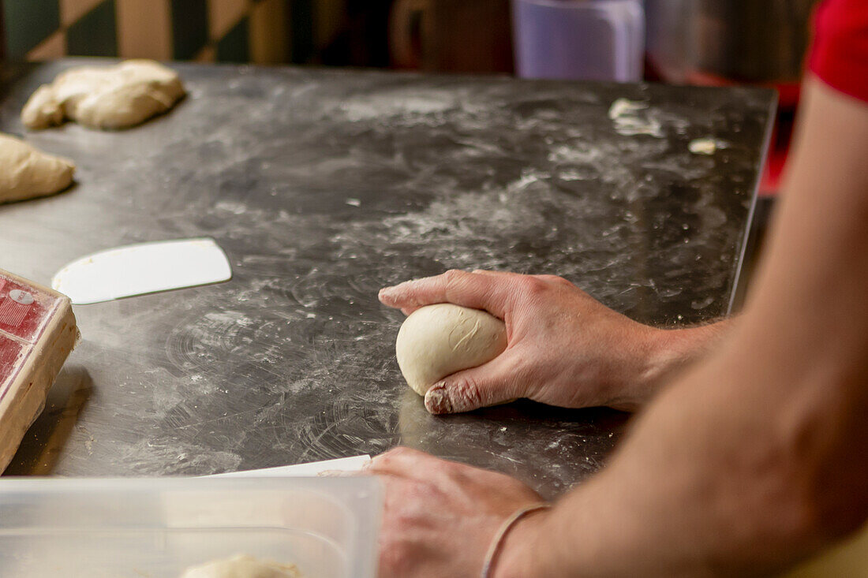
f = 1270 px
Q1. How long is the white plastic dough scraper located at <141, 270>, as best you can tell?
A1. about 11.2 cm

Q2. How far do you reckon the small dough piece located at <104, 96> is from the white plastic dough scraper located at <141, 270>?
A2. about 26.3 cm

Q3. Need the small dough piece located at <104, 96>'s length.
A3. about 13.0 cm

